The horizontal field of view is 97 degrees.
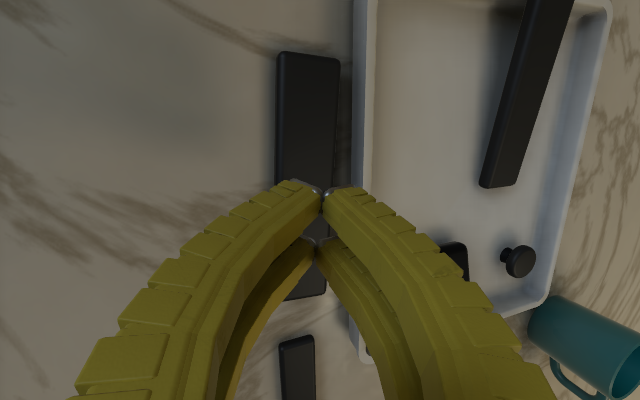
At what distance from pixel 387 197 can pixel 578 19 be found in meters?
0.245

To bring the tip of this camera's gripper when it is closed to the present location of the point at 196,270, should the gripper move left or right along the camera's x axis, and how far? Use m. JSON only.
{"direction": "left", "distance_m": 0.033}

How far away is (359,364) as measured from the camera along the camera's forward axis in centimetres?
28.7

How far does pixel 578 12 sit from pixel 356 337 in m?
0.347

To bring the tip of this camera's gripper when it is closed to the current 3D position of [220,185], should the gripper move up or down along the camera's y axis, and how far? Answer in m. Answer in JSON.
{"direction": "up", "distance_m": 0.022}

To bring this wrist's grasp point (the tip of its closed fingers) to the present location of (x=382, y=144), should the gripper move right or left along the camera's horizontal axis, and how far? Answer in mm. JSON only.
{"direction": "right", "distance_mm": 50}

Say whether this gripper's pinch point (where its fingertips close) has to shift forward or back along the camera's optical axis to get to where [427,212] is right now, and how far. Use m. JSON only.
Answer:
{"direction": "forward", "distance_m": 0.113}

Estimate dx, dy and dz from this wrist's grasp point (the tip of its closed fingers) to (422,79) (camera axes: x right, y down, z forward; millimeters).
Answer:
(81, -106, 77)

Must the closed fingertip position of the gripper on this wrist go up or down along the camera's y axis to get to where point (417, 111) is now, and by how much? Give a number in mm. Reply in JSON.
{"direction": "up", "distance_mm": 83}

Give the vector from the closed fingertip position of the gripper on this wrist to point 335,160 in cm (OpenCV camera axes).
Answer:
(1.3, -4.3, 7.6)

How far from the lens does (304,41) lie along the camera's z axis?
0.631 feet

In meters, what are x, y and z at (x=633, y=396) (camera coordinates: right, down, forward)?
(0.651, 0.408, 0.595)

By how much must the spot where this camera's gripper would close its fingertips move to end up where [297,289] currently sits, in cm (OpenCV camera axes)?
(-1.7, 5.8, 7.7)

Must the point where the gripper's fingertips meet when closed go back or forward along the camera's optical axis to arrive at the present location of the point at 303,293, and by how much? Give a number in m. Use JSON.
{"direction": "forward", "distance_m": 0.080}

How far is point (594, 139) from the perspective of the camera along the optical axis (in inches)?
13.04

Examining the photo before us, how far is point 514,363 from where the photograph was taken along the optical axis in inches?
2.57

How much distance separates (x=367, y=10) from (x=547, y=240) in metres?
0.306

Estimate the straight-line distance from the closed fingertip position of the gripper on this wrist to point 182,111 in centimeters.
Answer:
11.2

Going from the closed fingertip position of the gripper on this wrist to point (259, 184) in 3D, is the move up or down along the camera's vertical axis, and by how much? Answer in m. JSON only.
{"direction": "up", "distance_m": 0.023}

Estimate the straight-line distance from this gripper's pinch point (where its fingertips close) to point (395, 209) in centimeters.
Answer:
11.9
